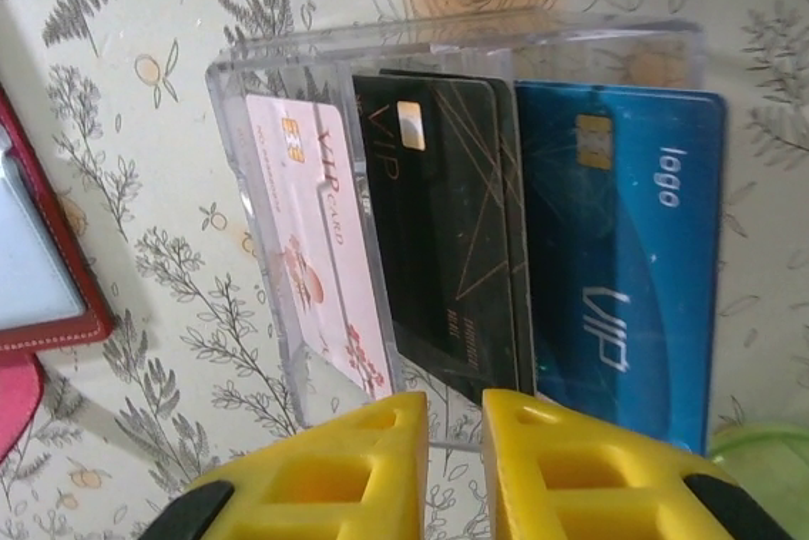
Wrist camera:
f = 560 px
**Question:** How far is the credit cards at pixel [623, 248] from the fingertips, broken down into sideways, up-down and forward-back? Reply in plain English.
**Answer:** You'd move 0.036 m right, 0.014 m up and 0.032 m forward.

